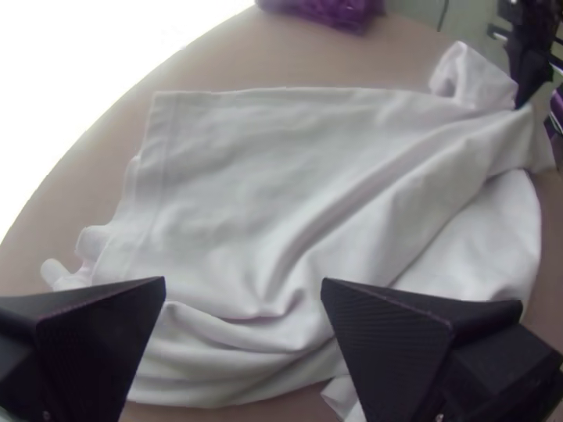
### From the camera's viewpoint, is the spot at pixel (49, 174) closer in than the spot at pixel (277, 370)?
no

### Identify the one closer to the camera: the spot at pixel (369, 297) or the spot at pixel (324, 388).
the spot at pixel (369, 297)

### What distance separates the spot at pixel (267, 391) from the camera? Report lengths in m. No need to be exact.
roughly 0.15 metres

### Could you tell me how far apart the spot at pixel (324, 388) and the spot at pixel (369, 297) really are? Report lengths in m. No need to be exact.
roughly 0.13 metres

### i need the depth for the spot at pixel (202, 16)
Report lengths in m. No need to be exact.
roughly 0.41 metres

